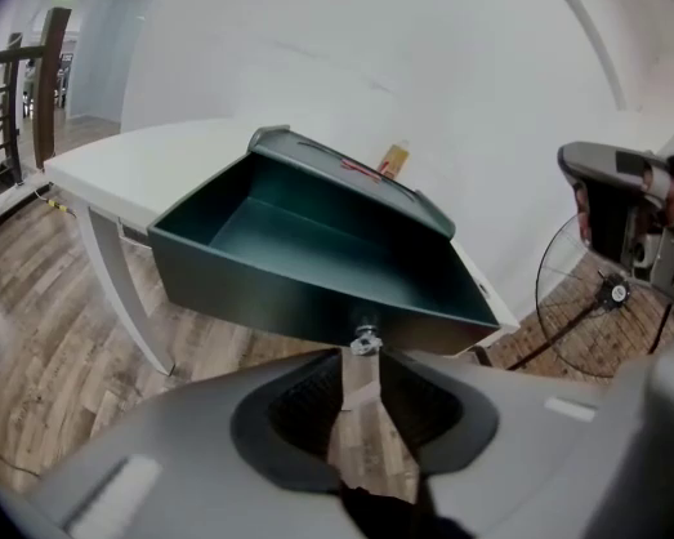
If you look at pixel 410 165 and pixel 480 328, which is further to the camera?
pixel 410 165

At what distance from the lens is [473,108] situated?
0.472m

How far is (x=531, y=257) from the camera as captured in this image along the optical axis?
92.2 centimetres

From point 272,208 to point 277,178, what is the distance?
0.033 metres

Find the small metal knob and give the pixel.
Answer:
[365,339]

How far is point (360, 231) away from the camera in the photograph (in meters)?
0.224

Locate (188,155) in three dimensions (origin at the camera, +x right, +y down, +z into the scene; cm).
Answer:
(-21.8, -16.0, 21.9)

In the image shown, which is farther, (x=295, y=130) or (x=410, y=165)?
(x=410, y=165)

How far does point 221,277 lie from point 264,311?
0.109ft

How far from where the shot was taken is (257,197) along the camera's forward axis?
193mm

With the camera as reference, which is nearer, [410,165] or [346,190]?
[346,190]

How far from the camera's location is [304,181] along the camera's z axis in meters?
0.182

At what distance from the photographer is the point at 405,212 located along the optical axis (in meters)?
0.195

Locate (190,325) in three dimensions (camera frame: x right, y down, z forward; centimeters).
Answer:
(-63.1, 24.6, 72.5)

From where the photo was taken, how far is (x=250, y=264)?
10.0 centimetres

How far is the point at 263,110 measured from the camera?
20.27 inches

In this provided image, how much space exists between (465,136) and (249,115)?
2.584 ft

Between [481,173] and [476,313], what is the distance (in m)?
0.797
